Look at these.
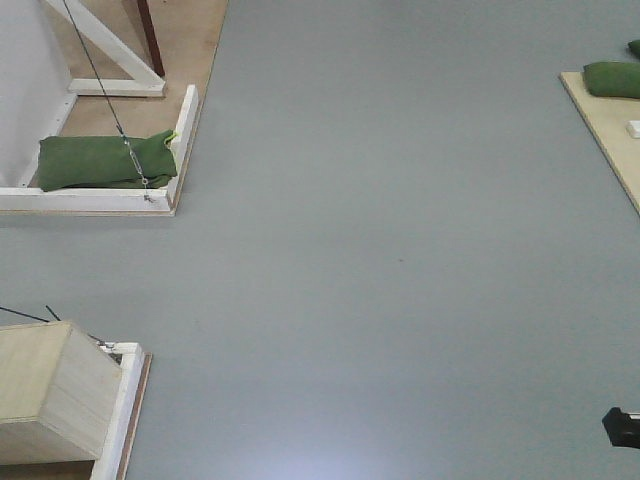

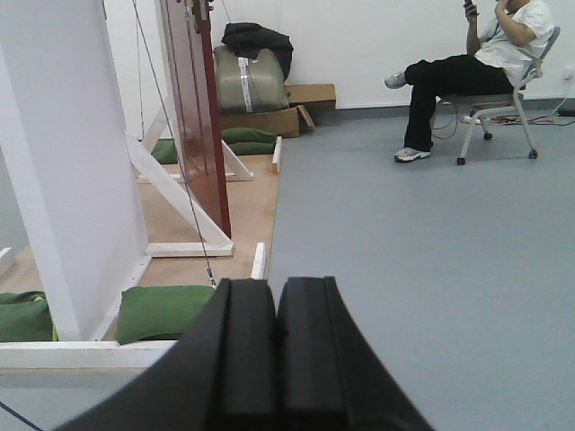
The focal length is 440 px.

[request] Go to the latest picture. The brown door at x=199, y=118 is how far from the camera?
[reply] approximately 2.09 m
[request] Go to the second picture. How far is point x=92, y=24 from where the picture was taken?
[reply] approximately 1.59 m
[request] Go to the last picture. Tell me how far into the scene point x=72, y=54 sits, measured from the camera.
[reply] approximately 1.42 m
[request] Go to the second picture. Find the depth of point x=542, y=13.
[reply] approximately 2.67 m
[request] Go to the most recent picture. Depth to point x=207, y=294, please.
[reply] approximately 1.39 m
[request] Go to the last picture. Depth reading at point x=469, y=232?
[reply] approximately 2.06 m
